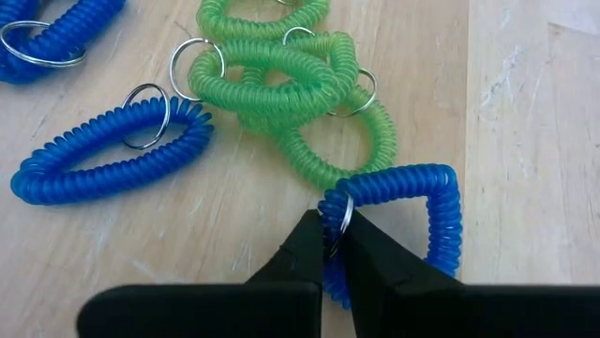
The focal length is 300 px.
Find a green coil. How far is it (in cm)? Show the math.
Pixel: (274, 108)
Opposite edges: (193, 91), (356, 79)
Size in the image = √((356 - 193)² + (91 - 79)²) = 163 px
Actual size ≈ 5.7 cm
Depth = focal length · actual size / size in the image = 300 · 5.7 / 163 = 10.5 cm
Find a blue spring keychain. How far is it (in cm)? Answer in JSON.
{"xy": [42, 53], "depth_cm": 11.0}
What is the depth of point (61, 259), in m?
0.10
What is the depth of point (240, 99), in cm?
9.9
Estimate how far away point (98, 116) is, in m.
0.11
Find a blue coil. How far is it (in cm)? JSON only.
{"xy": [47, 186], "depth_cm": 9.7}
